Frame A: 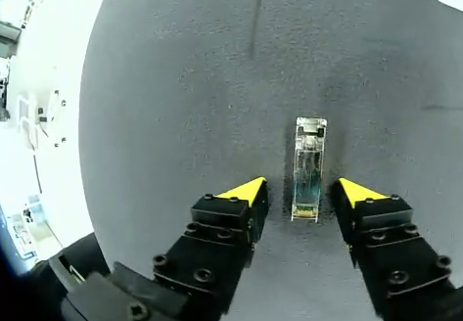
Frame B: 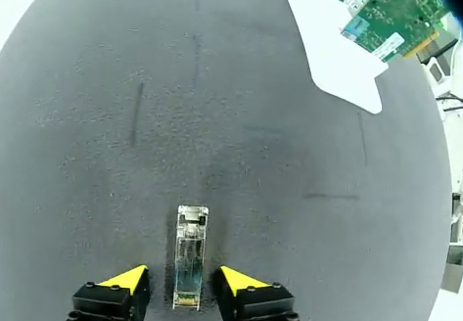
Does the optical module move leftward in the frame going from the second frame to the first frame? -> No.
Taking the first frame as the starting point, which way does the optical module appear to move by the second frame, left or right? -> Left.
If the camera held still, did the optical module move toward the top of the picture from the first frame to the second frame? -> No.
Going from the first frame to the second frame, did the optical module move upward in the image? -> No.
